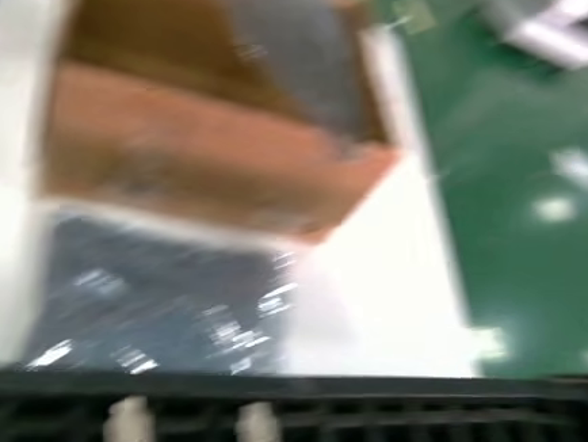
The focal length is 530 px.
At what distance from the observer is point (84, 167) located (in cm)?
46.2

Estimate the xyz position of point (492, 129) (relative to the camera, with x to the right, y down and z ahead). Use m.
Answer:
(0.927, -0.426, 2.522)

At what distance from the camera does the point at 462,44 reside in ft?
9.531

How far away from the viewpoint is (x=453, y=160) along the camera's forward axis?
7.314ft

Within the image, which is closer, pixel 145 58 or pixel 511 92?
pixel 145 58

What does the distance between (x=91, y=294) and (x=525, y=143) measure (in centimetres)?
253.7

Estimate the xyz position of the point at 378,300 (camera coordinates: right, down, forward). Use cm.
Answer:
(9.7, 9.2, 61.2)

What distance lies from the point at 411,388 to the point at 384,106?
0.280 meters

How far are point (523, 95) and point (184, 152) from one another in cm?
283.4

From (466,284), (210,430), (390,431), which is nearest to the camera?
(210,430)

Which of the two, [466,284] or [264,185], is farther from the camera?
[466,284]

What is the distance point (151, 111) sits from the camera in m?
0.418

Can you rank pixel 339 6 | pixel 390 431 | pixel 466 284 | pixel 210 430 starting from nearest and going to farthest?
pixel 210 430 < pixel 390 431 < pixel 339 6 < pixel 466 284

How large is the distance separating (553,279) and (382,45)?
1.532 meters

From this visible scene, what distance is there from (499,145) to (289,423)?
7.804 ft

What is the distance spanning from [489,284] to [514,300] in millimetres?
110

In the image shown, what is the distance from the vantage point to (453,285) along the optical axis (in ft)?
2.257

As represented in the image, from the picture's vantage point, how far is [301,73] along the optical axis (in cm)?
35.2

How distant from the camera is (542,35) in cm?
291.6

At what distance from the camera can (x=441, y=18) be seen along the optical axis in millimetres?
2955

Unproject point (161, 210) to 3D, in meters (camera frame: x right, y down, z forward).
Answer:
(-0.132, -0.010, 0.527)

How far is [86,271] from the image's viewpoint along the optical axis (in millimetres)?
460

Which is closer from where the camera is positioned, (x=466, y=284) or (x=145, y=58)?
(x=145, y=58)
